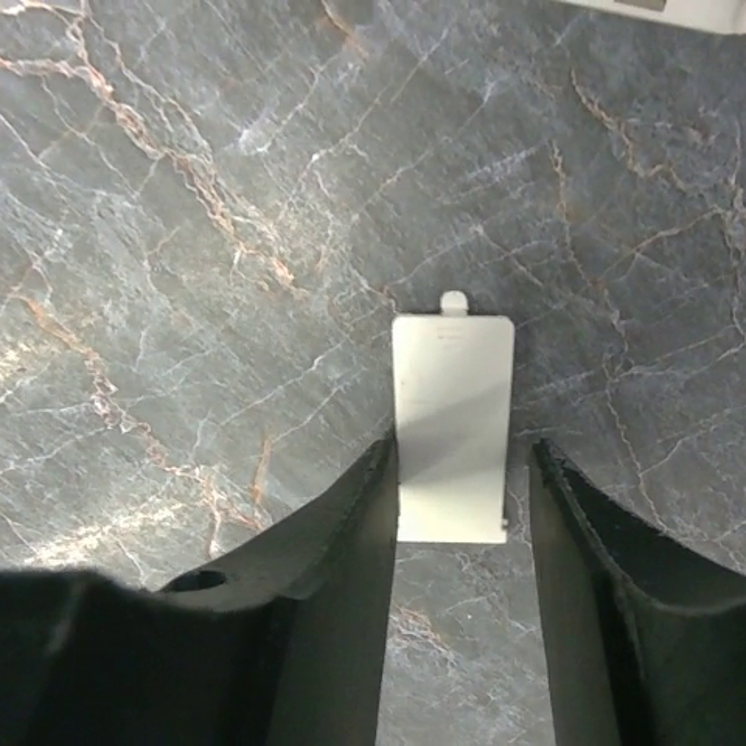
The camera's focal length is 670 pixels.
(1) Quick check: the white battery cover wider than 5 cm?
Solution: no
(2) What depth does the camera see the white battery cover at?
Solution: Around 14 cm.
